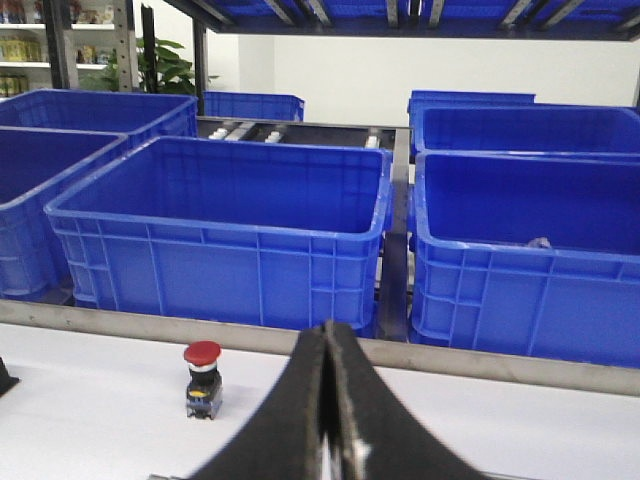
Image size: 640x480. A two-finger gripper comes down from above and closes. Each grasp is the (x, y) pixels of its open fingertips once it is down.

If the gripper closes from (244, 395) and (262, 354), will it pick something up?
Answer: No

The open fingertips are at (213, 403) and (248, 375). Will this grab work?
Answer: No

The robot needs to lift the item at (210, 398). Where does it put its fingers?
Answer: [[174, 380], [232, 372]]

